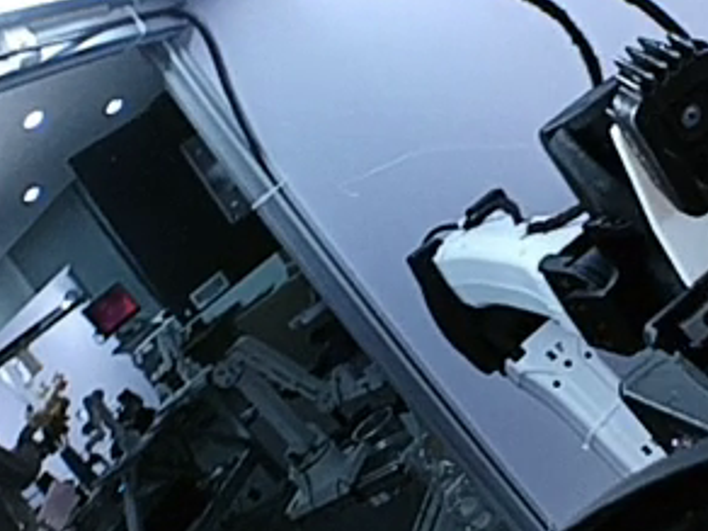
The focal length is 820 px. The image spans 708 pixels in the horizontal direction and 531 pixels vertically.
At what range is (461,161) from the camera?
73.8cm

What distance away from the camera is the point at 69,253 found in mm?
4467

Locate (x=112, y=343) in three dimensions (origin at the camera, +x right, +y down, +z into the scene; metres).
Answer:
(-1.225, 0.380, 4.047)

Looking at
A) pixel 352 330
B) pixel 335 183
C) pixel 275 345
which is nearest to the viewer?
pixel 335 183

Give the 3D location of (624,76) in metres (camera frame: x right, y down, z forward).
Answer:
(0.079, -0.057, 0.230)

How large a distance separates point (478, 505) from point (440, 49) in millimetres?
677

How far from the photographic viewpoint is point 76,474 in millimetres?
3665

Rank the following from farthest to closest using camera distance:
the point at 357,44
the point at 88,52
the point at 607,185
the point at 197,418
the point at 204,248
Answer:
the point at 197,418 → the point at 204,248 → the point at 357,44 → the point at 88,52 → the point at 607,185

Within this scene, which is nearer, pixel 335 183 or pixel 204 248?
pixel 335 183

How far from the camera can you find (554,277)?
396mm

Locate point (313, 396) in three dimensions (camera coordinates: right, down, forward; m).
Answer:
(-0.077, 0.244, 1.533)

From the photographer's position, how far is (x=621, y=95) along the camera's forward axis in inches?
8.98

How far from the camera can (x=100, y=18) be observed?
2.220 feet

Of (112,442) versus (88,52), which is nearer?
(88,52)

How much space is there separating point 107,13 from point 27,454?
11.133ft

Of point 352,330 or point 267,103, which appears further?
point 352,330

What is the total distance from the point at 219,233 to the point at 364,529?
61.0cm

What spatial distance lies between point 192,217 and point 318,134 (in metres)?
0.283

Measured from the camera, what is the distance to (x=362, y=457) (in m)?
1.515

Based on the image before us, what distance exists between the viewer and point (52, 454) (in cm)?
365.9

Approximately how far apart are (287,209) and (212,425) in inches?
132.76

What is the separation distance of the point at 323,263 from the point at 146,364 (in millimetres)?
3434

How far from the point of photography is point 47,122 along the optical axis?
14.586ft
